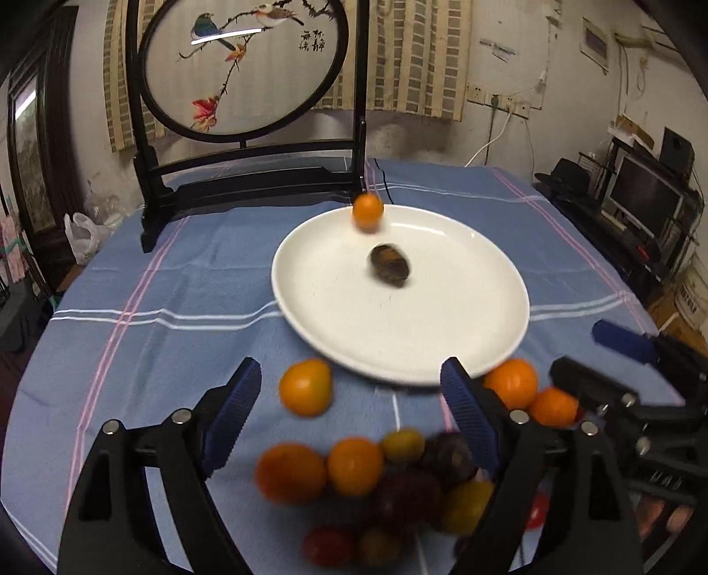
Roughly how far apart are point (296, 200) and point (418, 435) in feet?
1.271

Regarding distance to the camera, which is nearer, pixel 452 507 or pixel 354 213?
pixel 452 507

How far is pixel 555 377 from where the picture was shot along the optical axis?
10.2cm

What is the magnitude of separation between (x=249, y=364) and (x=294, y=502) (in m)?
0.090

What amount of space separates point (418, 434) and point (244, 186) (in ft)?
1.277

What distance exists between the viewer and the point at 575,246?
1.146 ft

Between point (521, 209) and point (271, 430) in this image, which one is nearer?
point (271, 430)

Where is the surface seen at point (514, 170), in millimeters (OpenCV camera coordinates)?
(777, -569, 1023)

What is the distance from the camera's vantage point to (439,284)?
0.913 ft

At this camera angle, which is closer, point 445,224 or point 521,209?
point 445,224

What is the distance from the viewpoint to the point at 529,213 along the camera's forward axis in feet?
1.413

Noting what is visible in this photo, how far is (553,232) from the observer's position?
0.383m

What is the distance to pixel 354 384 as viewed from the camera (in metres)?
0.197

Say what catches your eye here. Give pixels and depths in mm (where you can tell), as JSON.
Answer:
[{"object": "dark brown round fruit", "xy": [390, 266], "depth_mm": 251}, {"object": "monitor", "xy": [642, 199]}, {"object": "white plate", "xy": [443, 354]}, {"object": "orange", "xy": [367, 212], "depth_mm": 311}, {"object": "round embroidered screen", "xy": [241, 67]}, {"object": "blue cloth", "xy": [177, 274], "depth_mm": 282}]

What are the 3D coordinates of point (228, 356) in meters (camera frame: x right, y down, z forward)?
(-0.103, 0.056, 0.210)

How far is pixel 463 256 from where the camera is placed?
1.009 ft

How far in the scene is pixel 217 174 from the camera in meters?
0.519

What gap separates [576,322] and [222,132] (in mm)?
526
